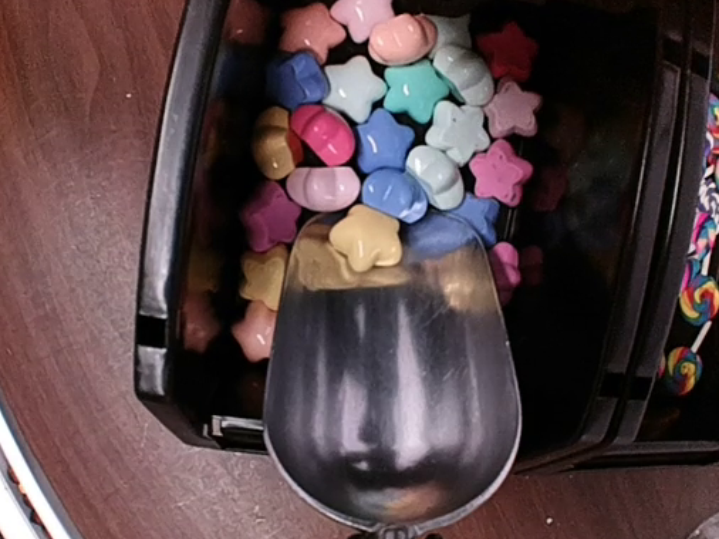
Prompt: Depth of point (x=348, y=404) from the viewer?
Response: 11.2 centimetres

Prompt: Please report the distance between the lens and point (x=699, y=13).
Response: 9.5 centimetres

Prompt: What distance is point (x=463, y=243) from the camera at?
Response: 14.5 centimetres

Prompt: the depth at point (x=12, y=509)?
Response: 16.4 centimetres

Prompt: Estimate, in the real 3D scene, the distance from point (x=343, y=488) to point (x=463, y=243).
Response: 8.2 centimetres

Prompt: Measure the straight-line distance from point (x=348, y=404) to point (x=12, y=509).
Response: 18.6 centimetres

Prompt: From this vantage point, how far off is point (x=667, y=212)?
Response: 10.3 centimetres

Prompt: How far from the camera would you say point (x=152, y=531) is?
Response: 17.3 centimetres

